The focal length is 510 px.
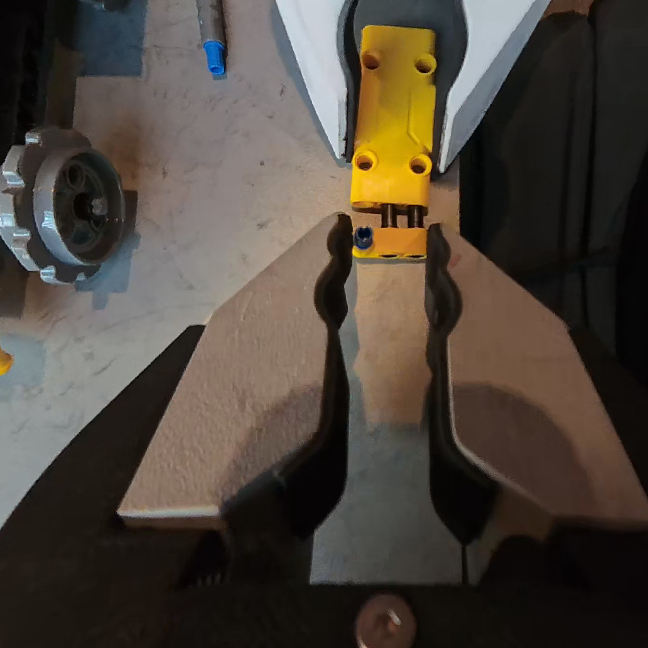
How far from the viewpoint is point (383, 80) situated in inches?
5.76

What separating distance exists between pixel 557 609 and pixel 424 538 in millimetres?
102

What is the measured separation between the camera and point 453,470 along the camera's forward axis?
0.071 metres

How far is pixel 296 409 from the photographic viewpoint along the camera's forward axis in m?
0.081

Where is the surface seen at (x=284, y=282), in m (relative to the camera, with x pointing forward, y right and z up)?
(0.107, -0.007, 0.009)

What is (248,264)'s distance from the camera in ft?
0.515

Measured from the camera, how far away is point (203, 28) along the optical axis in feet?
0.508

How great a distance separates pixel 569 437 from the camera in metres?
0.071

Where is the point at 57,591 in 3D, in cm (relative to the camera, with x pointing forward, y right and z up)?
(6.4, -2.9, -2.9)

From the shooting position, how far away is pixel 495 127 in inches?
10.25

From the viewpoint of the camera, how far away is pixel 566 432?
0.237ft

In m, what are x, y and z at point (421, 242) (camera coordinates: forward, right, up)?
(0.143, 0.029, 0.024)

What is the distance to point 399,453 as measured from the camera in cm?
15.0
